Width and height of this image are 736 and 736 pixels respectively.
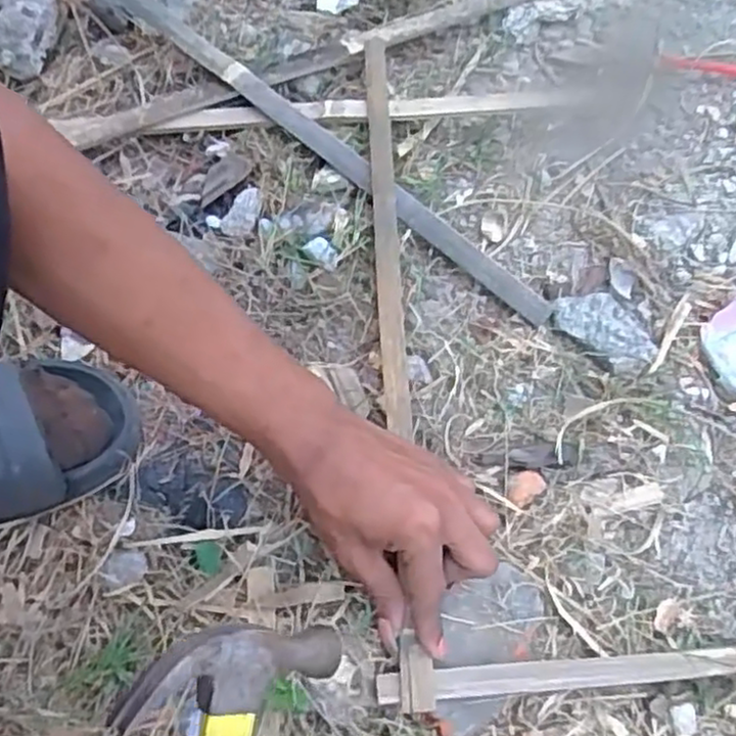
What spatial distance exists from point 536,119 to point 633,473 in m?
0.291

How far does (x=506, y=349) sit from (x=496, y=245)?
0.091 metres

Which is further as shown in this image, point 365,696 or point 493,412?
point 493,412

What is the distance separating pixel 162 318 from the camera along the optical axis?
340 mm

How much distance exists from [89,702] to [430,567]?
0.216 metres

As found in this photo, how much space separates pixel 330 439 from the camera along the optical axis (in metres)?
0.399

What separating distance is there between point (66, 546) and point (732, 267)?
50.9 centimetres

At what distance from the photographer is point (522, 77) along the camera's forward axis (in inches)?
24.16

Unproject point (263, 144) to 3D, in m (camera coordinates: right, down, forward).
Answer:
(-0.083, -0.176, 0.577)

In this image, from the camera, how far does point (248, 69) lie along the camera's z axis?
59.4cm

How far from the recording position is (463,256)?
0.541 meters

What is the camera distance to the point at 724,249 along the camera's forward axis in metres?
0.551

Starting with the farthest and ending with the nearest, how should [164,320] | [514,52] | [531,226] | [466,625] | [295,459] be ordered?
[514,52] > [531,226] > [466,625] > [295,459] > [164,320]

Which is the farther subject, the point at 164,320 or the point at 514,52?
the point at 514,52

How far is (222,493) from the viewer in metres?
0.479

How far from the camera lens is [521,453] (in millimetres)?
478

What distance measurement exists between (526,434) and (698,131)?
30.5 cm

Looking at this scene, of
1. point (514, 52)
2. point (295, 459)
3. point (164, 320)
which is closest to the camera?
point (164, 320)

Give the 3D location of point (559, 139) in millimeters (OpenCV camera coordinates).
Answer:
(152, -181, 577)

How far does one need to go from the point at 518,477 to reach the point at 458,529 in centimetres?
9.0

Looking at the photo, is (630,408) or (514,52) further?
(514,52)

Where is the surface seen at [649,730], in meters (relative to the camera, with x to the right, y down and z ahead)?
(0.159, 0.204, 0.407)

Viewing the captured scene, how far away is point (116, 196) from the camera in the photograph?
322 mm
